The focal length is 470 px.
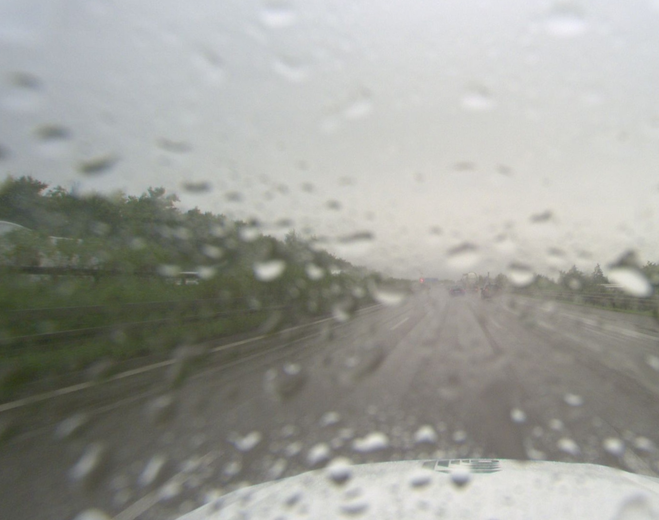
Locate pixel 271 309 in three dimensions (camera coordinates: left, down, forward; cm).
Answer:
(189, 187, 1853)

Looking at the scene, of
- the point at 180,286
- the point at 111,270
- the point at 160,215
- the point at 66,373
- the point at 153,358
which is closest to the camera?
the point at 66,373

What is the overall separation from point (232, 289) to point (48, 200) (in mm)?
27959

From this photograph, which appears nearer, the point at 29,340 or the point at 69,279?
the point at 29,340

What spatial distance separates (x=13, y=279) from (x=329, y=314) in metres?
15.4

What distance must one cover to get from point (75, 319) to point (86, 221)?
37.6 metres

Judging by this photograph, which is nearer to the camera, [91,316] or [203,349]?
[91,316]

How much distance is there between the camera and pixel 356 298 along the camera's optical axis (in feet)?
104

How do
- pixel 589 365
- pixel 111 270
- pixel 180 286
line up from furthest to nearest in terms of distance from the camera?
pixel 180 286, pixel 111 270, pixel 589 365

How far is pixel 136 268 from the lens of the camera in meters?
15.7

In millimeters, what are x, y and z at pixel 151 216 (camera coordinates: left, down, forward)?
(14738, -3640, 47780)

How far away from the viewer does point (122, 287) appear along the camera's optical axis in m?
13.9

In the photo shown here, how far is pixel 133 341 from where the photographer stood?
1151cm

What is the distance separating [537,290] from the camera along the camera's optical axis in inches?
1903

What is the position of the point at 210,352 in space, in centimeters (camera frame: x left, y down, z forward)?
(265, 224, 1245)

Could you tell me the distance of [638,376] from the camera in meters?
6.58

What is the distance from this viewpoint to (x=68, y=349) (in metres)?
9.86

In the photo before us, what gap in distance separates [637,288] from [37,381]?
1151 inches

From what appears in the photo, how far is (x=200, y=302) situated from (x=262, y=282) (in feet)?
14.0

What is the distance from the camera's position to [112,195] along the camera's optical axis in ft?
161

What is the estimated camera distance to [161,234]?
53436mm

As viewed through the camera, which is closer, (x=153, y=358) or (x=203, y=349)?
(x=153, y=358)

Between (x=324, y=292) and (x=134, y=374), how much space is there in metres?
16.8
